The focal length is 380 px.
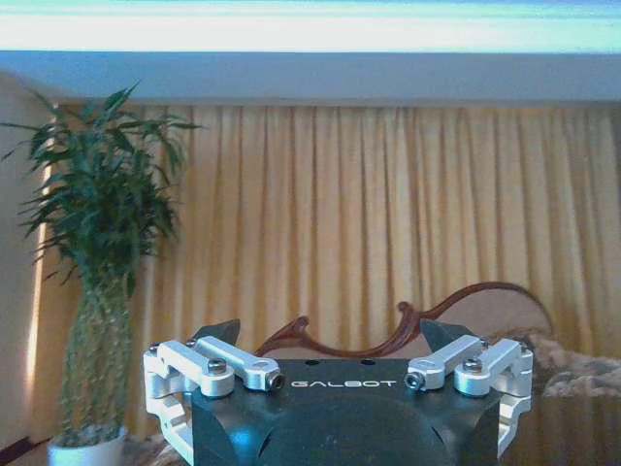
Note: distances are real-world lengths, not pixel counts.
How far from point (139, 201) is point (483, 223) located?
7.313 feet

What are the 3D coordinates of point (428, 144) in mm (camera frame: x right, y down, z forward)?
(846, -682, 2773)

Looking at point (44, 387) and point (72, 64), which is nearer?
point (72, 64)

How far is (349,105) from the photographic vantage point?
273.8 cm

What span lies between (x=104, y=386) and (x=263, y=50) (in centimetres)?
194.0

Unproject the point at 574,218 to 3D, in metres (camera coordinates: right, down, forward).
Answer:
(1.855, -0.134, 2.675)

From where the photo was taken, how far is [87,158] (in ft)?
6.139

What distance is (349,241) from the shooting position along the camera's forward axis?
2.657 metres

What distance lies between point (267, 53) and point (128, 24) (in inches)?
28.66

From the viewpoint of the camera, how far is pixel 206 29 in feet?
6.445

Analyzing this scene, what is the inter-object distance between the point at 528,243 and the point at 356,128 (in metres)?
1.469

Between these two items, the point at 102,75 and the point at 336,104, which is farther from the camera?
the point at 336,104

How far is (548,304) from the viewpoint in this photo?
2.612 meters

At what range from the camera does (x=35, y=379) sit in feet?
8.169

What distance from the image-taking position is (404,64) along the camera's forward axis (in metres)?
2.099

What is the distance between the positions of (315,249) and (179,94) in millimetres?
1357

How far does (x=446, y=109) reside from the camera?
9.250 feet

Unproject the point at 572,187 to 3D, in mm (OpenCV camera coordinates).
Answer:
(1888, -363, 2743)

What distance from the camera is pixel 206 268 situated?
8.601 feet

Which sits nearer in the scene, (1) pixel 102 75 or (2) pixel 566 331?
(1) pixel 102 75

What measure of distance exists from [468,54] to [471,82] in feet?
1.151
